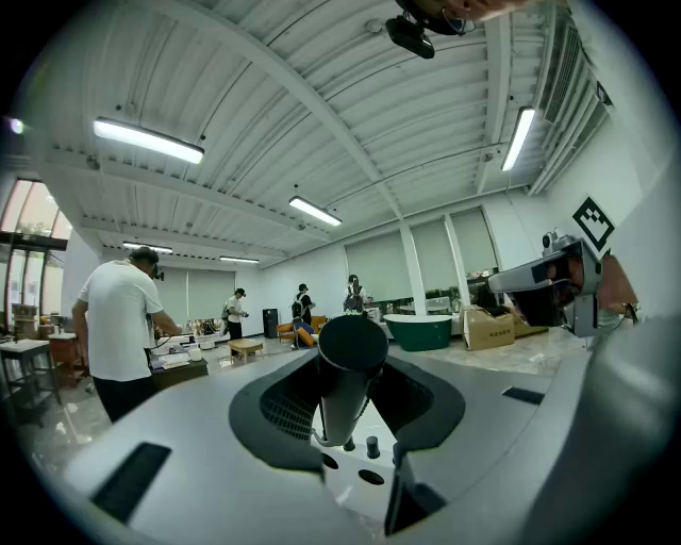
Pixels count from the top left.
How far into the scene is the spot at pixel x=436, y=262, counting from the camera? The distance from the camera to the spot at pixel x=436, y=262 is 3.17 m.
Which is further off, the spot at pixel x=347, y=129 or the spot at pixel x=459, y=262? Between the spot at pixel x=347, y=129 and the spot at pixel x=459, y=262, the more distant from the lens is the spot at pixel x=459, y=262.
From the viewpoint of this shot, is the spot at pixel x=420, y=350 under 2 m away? No
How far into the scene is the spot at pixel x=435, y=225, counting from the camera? The spot at pixel x=435, y=225 sits 3.21 m from the camera.
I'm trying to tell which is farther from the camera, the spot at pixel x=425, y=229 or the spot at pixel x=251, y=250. Between the spot at pixel x=251, y=250 and the spot at pixel x=425, y=229, the one that lies farther from the camera is the spot at pixel x=251, y=250.
